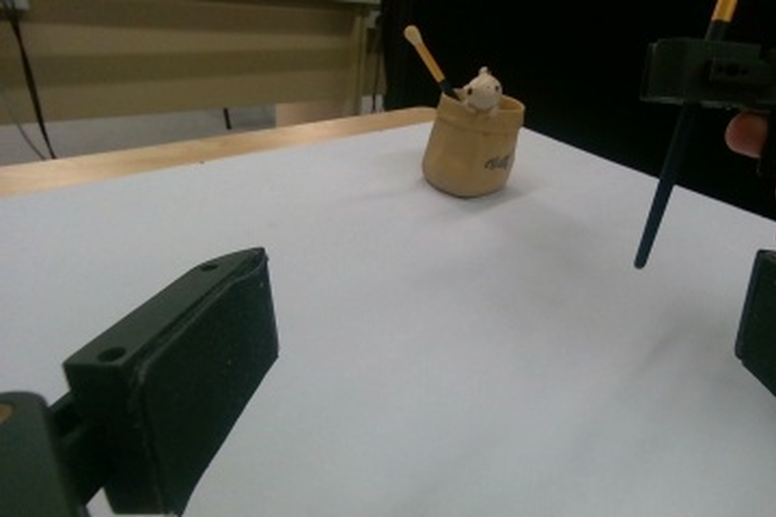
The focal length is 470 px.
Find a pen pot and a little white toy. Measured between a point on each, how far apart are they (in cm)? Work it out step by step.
Pen pot: at (468, 160), depth ≈ 38.9 cm
Little white toy: at (483, 89), depth ≈ 35.6 cm
Gap across the image ≈ 4.9 cm
Depth gap = 38.9 - 35.6 = 3.3 cm
Straight-line distance = √(gap across the image² + depth gap²) = √(4.9² + 3.3²) = 5.9 cm
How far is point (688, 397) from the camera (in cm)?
24.5
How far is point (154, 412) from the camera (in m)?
0.06
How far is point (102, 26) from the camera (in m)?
1.21
